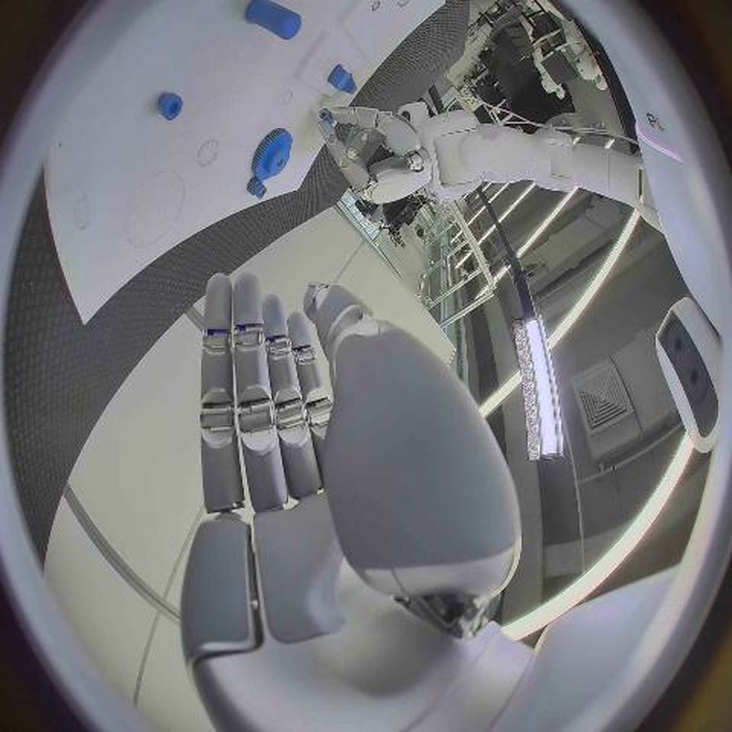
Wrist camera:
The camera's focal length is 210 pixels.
Give me the depth of pixel x=336, y=246. Answer in centimetres. Reply in plain English.
Answer: Close to 100.0 centimeters.
Estimate the distance that separates pixel x=313, y=270 and pixel x=531, y=322. Answer in centimetres. Reply in plain English.
Answer: They're about 92.7 centimeters apart.
What's the camera's distance to pixel x=238, y=176? Answer in centimetres. Reply in plain English.
Answer: Close to 18.2 centimeters.
Of pixel x=267, y=186 and pixel x=241, y=166, which one is farther from the camera? Reply in plain English.
Answer: Pixel x=267, y=186 sits farther back.
Pixel x=507, y=359 and pixel x=313, y=270: which of them is farther from the lens? Reply in plain English.
Answer: Pixel x=507, y=359 lies farther out.
Work out how far pixel x=238, y=176 is from pixel x=336, y=246. Answer in centimetres. Reply in plain English.
Answer: That's roughly 87.6 centimeters.
What depth does the camera see pixel x=531, y=322 at? Answer in centimetres. Reply in plain English.
Answer: Close to 51.9 centimeters.
How far is pixel x=241, y=166 from pixel x=507, y=359? Answer in centimetres. Reply in plain English.
Answer: About 235.5 centimeters, straight-line.
